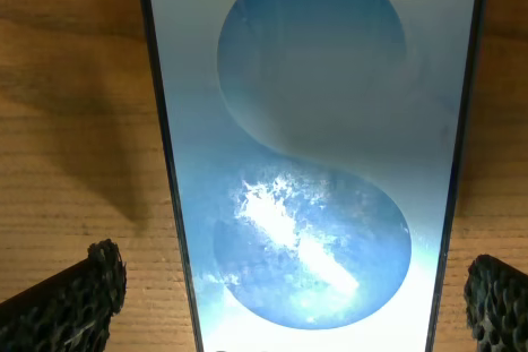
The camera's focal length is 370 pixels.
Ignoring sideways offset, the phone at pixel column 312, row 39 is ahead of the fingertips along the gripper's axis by 0.6 in.
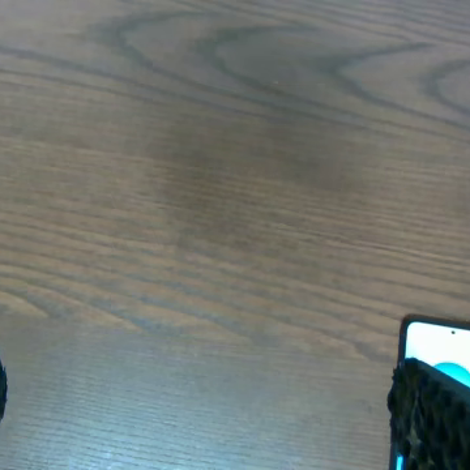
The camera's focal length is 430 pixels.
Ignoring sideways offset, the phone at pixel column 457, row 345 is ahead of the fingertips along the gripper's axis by 7.2 in.
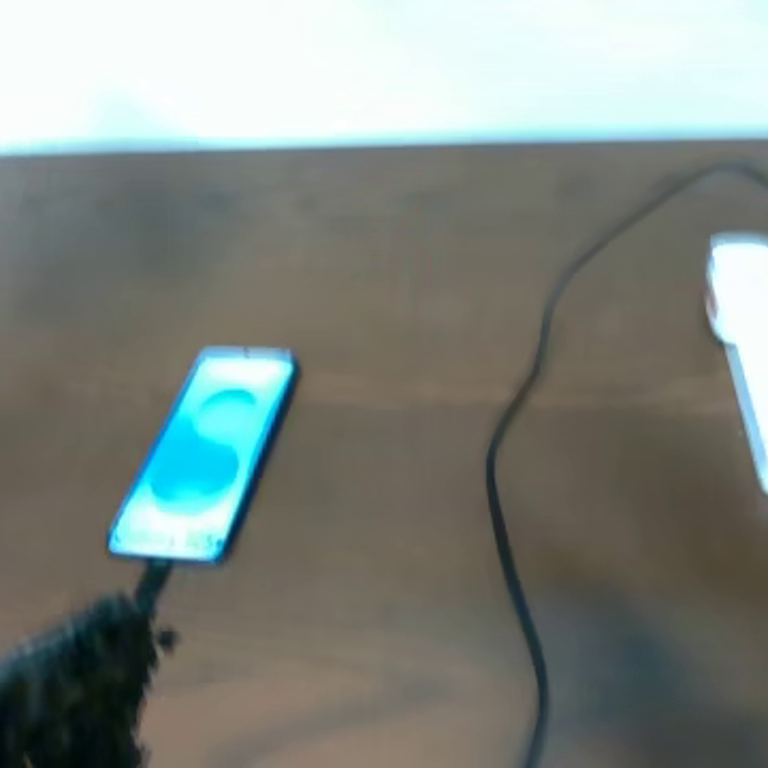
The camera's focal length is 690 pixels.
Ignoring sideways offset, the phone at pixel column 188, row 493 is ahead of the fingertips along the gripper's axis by 11.0 in.
